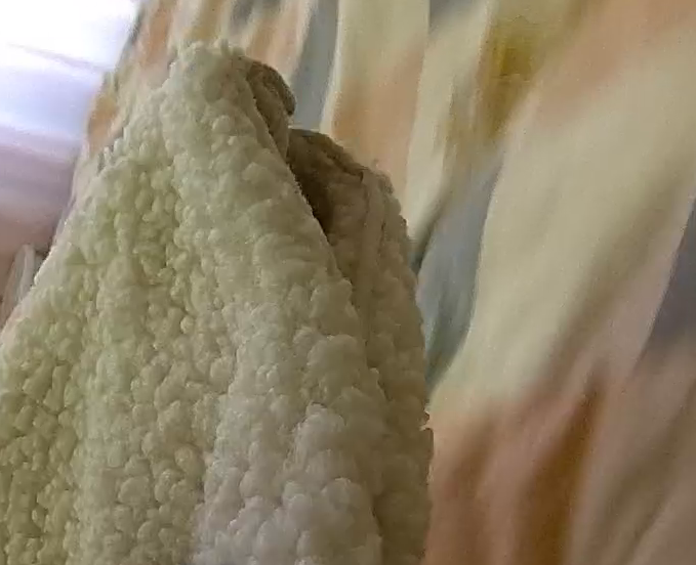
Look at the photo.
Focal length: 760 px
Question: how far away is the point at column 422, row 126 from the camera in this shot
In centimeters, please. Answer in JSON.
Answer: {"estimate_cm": 41.5}

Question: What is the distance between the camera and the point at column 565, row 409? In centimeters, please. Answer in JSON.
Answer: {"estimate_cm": 27.7}

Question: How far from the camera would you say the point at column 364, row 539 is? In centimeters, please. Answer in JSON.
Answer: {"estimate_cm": 10.3}

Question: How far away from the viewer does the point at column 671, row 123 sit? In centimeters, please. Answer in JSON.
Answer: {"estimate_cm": 25.7}

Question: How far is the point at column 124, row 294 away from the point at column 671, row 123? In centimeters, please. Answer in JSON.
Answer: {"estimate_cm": 20.3}

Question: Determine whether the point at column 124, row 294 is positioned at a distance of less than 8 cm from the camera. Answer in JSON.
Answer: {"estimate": false}

